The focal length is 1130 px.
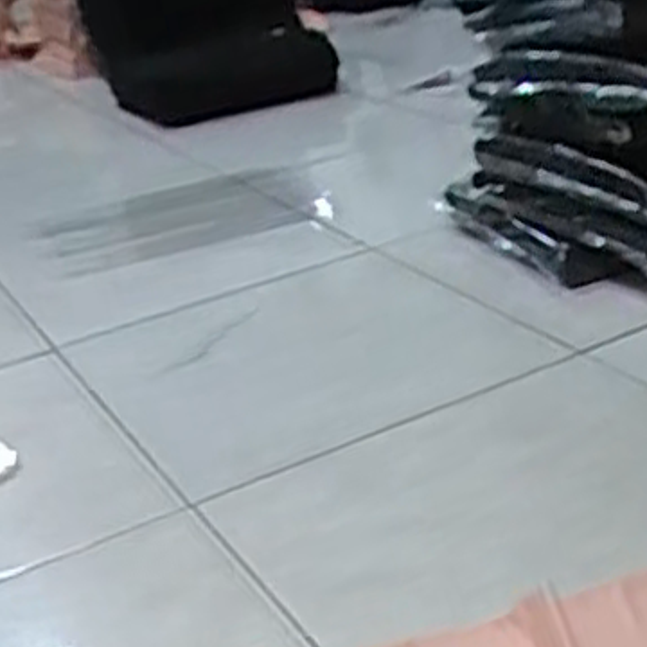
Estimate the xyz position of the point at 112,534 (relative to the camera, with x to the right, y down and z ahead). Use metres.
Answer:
(-0.166, 0.167, 0.890)

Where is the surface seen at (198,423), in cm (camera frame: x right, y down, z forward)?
(-13.3, 10.7, 120.6)

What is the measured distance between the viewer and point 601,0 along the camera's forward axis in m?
1.15

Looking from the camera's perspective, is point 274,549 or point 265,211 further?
point 265,211

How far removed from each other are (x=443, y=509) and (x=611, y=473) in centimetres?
13.5

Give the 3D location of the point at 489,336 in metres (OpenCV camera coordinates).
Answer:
(0.172, 0.014, 1.160)

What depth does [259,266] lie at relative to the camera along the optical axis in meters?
1.47

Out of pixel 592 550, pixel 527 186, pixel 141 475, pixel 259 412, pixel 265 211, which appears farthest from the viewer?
pixel 265 211

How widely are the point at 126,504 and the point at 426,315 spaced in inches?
16.86

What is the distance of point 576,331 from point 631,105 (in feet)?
0.77

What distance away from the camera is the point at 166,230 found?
164.4 centimetres

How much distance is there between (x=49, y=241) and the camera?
1.66 m

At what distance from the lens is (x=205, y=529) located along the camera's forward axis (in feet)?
2.81

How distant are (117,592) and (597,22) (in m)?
0.74

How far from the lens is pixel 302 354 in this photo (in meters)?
1.15

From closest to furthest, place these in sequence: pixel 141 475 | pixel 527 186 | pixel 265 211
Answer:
pixel 141 475, pixel 527 186, pixel 265 211

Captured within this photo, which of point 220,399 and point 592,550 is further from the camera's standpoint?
point 220,399

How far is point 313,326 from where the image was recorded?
3.956 ft

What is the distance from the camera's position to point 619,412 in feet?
3.04

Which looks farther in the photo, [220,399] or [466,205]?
[466,205]

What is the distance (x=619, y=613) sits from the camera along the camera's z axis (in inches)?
27.61

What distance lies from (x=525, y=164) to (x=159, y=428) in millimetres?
500

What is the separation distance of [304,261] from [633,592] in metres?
0.78
